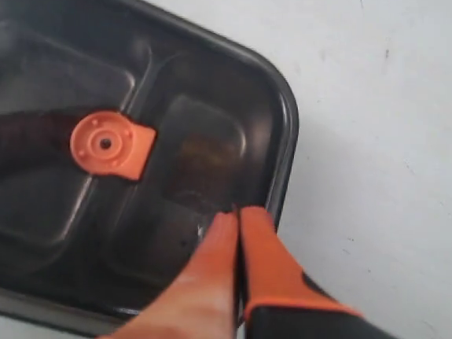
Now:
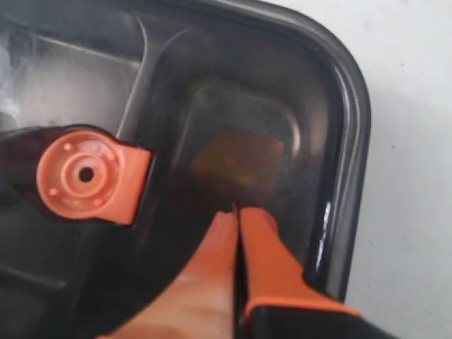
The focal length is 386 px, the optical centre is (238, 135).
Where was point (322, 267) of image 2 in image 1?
hidden
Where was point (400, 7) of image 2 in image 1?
[320, 61]
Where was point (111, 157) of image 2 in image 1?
[126, 133]
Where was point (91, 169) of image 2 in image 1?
[110, 140]
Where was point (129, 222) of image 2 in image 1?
[137, 179]
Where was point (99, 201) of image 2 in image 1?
[115, 163]
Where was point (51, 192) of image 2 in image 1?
[80, 153]
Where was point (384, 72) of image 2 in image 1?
[306, 105]
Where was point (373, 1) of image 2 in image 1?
[303, 54]
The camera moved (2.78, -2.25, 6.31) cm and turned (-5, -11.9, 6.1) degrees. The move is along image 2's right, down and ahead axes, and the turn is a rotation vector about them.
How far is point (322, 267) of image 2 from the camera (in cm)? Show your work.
Same point in image 1: hidden, so can't triangulate
Depth ≈ 13.1 cm
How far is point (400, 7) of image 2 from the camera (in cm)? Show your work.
Same point in image 1: (320, 61)
Lens distortion: small
Without the rotation = (320, 61) rotated by (5, 11.9, -6.1) degrees = (401, 5)
Disparity in y = 5 - 7 = -2 px, too small to triangulate
Depth ≈ 21.8 cm
